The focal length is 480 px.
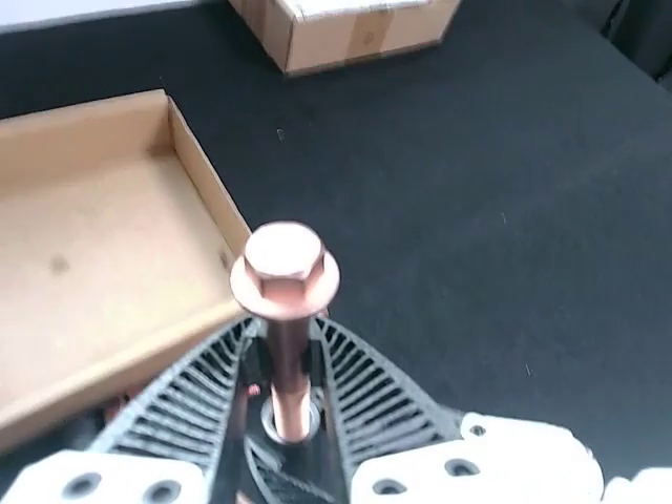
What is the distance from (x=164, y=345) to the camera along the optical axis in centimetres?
21.9

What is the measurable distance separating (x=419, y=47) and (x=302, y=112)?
0.558ft

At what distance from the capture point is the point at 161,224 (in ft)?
0.958

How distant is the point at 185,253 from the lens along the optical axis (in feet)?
0.935

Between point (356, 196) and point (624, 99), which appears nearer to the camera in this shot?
point (356, 196)

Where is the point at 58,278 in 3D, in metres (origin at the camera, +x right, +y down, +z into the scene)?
(-0.144, 0.018, 0.258)

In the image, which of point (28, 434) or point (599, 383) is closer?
point (28, 434)

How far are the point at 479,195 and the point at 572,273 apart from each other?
0.092m

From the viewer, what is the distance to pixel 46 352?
236 mm

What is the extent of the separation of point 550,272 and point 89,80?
0.367 m

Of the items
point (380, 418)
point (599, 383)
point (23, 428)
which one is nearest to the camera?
point (380, 418)

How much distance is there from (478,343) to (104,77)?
32.3 centimetres

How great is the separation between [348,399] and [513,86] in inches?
18.79

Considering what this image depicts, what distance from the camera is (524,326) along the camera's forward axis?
327mm

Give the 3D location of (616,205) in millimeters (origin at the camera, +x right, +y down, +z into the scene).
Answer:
(258, -36, 426)

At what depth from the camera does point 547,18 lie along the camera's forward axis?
0.596 meters

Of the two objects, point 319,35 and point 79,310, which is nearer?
point 79,310

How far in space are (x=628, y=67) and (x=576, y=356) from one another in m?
0.436

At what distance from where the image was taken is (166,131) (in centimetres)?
31.0

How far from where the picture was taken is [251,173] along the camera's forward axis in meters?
0.337

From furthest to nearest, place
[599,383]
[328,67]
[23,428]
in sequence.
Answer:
[328,67]
[599,383]
[23,428]

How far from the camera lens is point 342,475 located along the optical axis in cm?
7.7

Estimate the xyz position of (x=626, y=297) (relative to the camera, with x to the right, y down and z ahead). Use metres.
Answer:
(0.229, 0.040, 0.367)
